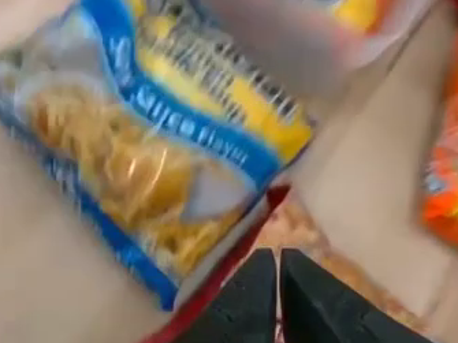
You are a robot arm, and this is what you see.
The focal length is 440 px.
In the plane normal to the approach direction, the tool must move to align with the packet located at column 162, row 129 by 42 mm to the left and 16 mm up.
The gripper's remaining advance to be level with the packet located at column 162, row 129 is 84 mm.
